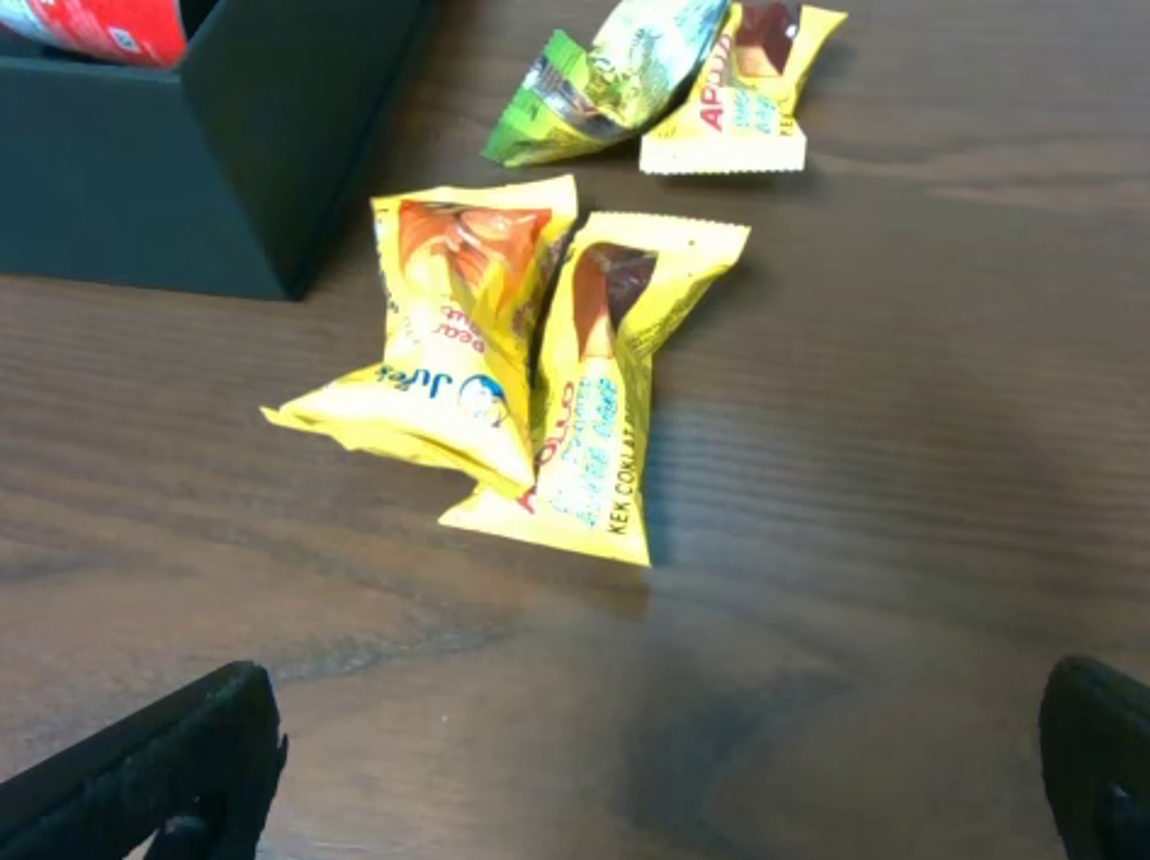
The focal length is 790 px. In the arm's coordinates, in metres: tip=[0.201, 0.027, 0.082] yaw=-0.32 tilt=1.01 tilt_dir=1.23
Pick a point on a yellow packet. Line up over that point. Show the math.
Yellow packet: pixel (645, 258)
Where the gripper would land: (635, 826)
Gap right in the picture ≈ 0.000 m
Gap up in the picture ≈ 0.140 m
Picture right, in the arm's axes = (cos(yaw), sin(yaw)) = (cos(-0.32), sin(-0.32)) = (0.949, -0.315)
Picture up, in the arm's axes = (-sin(yaw), cos(yaw)) = (0.315, 0.949)
Move = gap right * picture right + gap up * picture up = 0.000 * (0.949, -0.315) + 0.140 * (0.315, 0.949) = (0.044, 0.133) m
New position = tip + move = (0.201, 0.027) + (0.044, 0.133) = (0.245, 0.160) m
Distance to move = sqrt(0.044^2 + 0.133^2) = 0.140 m
Lined up to begin with (within 0.02 m)? 0.140 >= 0.02, so no
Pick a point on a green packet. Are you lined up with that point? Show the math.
Green packet: pixel (592, 95)
Where the gripper would land: (635, 826)
Gap right in the picture ≈ -0.018 m
Gap up in the picture ≈ 0.211 m
Picture right, in the arm's axes = (cos(yaw), sin(yaw)) = (cos(-0.32), sin(-0.32)) = (0.949, -0.315)
Picture up, in the arm's axes = (-sin(yaw), cos(yaw)) = (0.315, 0.949)
Move = gap right * picture right + gap up * picture up = -0.018 * (0.949, -0.315) + 0.211 * (0.315, 0.949) = (0.049, 0.206) m
New position = tip + move = (0.201, 0.027) + (0.049, 0.206) = (0.250, 0.233) m
Distance to move = sqrt(0.049^2 + 0.206^2) = 0.212 m
Lined up (within 0.02 m)? 0.212 >= 0.02, so no
